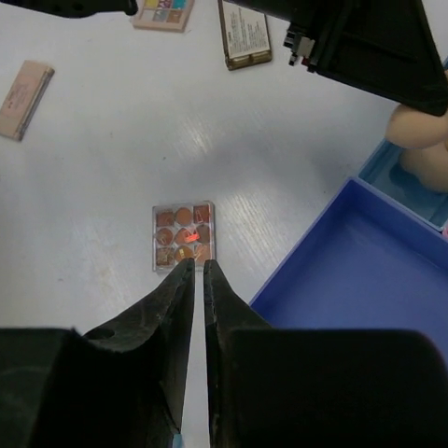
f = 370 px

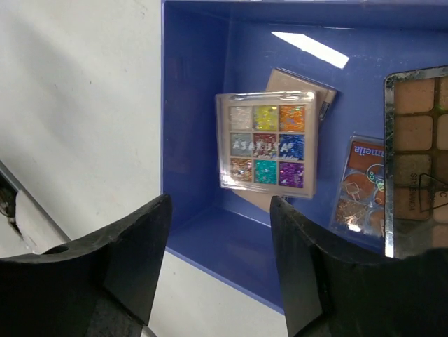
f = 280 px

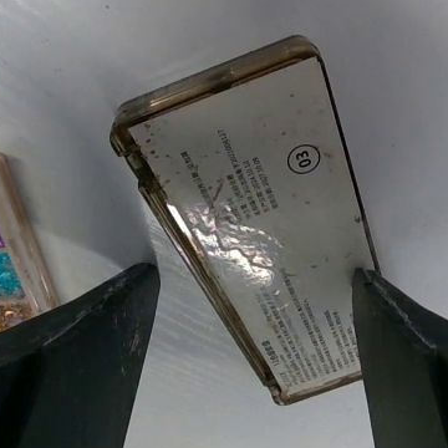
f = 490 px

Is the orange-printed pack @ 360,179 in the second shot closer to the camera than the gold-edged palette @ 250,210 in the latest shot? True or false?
false
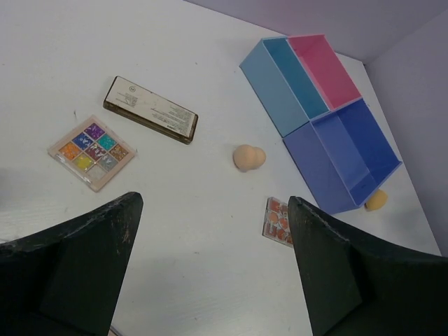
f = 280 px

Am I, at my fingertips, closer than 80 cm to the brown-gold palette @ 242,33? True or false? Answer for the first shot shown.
true
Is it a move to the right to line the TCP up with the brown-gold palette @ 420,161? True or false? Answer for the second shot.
true
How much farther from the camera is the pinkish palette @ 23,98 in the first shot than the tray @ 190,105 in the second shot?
27.9 cm
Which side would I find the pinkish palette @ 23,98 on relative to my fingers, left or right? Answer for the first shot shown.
left
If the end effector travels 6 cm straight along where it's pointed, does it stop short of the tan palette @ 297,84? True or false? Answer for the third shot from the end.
true
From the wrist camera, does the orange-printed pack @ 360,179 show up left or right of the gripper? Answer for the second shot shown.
right
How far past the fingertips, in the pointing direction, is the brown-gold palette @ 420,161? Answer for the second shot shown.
1.7 cm
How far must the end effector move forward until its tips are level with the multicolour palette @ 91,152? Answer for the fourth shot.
14.3 cm
